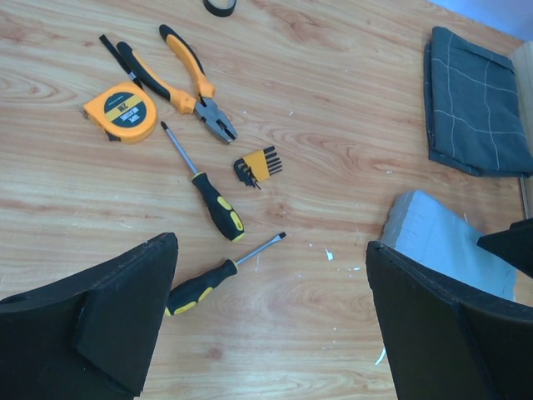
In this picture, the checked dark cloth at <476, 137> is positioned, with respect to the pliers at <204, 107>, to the right.
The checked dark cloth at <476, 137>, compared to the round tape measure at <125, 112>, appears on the right side in the image.
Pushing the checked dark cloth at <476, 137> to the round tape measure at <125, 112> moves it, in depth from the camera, closer
